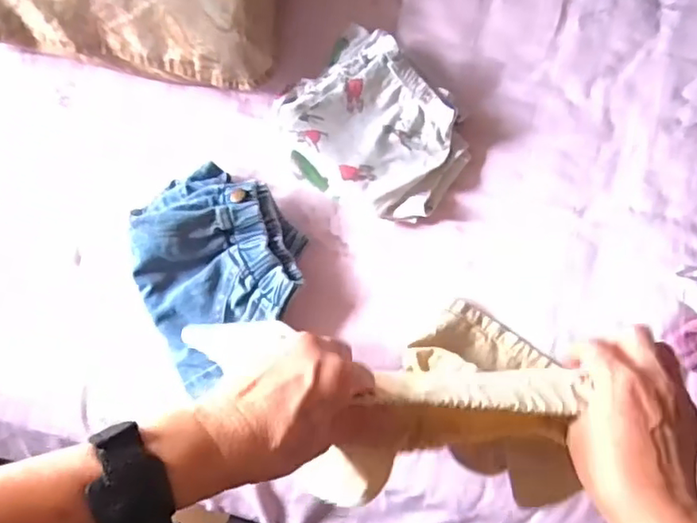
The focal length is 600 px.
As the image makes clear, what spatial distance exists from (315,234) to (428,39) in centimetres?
24.9

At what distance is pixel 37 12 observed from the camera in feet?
2.03

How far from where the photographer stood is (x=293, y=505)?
0.66 m

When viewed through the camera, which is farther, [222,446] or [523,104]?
[523,104]

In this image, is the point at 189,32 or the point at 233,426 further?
the point at 189,32

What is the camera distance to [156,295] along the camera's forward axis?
2.041 feet

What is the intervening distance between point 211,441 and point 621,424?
23.8cm

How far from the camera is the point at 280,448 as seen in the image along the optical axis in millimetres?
323

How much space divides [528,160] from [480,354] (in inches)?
8.39

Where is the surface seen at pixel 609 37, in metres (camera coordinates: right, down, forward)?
(0.283, -0.242, 0.645)

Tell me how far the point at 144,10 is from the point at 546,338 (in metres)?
0.52

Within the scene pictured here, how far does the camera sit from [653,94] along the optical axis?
63.5cm

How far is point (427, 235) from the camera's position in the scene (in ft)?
2.10

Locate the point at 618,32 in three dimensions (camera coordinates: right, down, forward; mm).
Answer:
(292, -247, 644)

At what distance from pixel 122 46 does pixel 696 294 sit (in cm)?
65.1

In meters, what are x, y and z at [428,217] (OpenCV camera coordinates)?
(0.086, -0.047, 0.640)

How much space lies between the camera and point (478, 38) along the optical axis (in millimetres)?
655

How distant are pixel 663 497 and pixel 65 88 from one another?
0.69 meters

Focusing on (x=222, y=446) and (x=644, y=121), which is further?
(x=644, y=121)

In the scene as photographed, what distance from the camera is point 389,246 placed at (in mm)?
638

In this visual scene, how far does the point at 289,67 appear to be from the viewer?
0.67 meters
